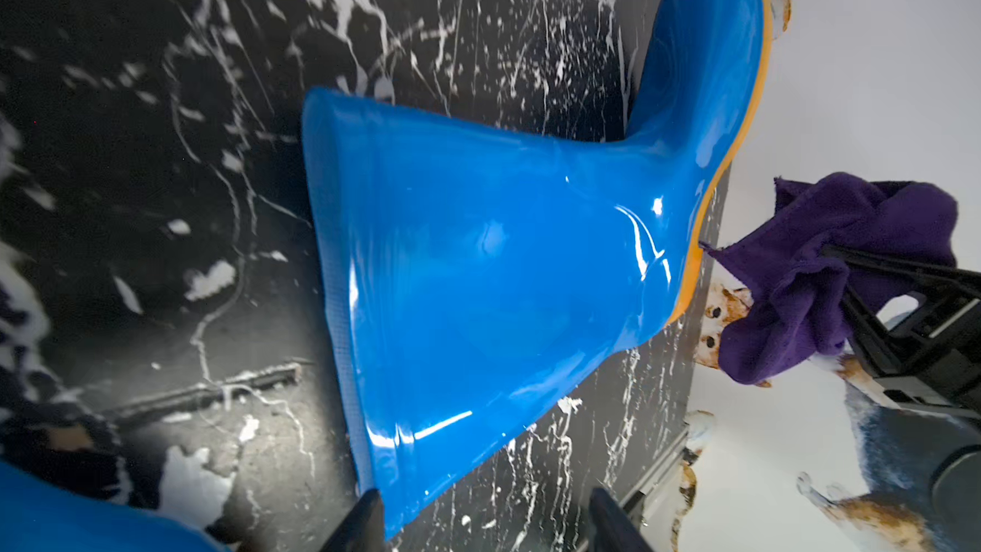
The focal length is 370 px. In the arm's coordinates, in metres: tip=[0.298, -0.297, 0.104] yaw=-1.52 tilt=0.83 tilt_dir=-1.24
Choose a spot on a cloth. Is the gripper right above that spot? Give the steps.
Cloth: at (819, 284)
Going straight down, the gripper lands at: (358, 408)
Gap right in the image ≈ 0.257 m
Gap up in the image ≈ 0.019 m
Image right, in the arm's axes = (cos(yaw), sin(yaw)) = (cos(-1.52), sin(-1.52)) = (0.051, -0.999)
Image up, in the arm's axes = (-sin(yaw), cos(yaw)) = (0.999, 0.051)
Move = gap right × image right + gap up × image up = 0.257 × (0.051, -0.999) + 0.019 × (0.999, 0.051) = (0.032, -0.256) m
Goal = tip + move = (0.298, -0.297) + (0.032, -0.256) = (0.330, -0.553) m
Length of the move = √(0.032² + (-0.256)²) = 0.258 m
Lined up (within 0.02 m)? 0.258 ≥ 0.02, so no
